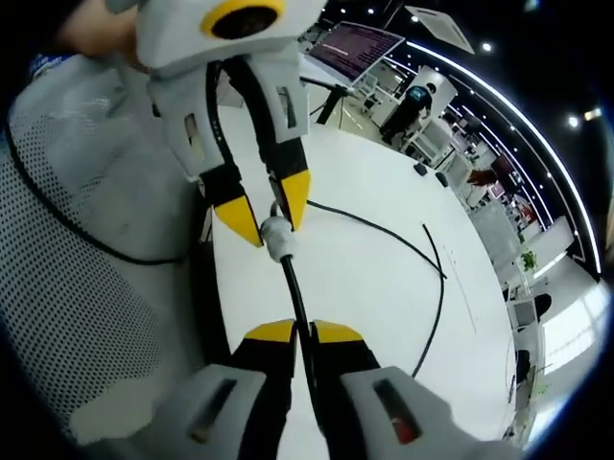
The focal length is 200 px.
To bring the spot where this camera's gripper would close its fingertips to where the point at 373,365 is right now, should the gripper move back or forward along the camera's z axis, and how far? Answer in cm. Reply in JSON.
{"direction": "back", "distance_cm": 6.3}

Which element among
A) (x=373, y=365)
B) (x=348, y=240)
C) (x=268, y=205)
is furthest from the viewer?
(x=348, y=240)

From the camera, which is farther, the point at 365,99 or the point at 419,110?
the point at 365,99

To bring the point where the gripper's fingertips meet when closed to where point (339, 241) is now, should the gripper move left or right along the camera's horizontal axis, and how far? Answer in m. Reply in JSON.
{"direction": "right", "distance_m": 0.047}

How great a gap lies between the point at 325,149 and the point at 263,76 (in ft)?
1.36

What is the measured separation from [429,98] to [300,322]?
13.162 ft

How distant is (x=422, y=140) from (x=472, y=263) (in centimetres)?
259.7

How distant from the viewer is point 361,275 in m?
0.30

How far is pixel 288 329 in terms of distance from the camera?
0.09 m

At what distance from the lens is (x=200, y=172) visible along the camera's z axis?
3.61 inches

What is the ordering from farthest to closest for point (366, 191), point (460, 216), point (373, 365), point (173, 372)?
point (460, 216) > point (366, 191) > point (173, 372) > point (373, 365)

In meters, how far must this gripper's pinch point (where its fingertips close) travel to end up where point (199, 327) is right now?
0.13

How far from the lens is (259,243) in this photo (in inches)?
5.21

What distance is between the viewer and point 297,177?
123 mm

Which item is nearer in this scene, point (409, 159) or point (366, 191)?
point (366, 191)

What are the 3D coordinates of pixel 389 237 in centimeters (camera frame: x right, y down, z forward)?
(16.6, 1.0, 38.5)

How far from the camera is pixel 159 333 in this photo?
14.6 cm

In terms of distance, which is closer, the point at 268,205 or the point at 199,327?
the point at 199,327

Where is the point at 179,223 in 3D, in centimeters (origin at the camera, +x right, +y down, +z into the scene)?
(-15.9, -1.1, 21.8)

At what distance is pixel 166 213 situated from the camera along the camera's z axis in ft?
0.70

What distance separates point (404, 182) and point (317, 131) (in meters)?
0.32

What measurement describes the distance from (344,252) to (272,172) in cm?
21.6

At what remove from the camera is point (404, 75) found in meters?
4.00

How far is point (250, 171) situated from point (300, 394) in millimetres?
329

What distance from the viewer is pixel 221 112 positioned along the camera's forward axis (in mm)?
383

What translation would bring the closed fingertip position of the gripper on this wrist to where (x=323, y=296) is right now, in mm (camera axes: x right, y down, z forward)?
(18, 21, 127)

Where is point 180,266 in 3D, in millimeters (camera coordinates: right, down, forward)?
(-143, 39, 196)
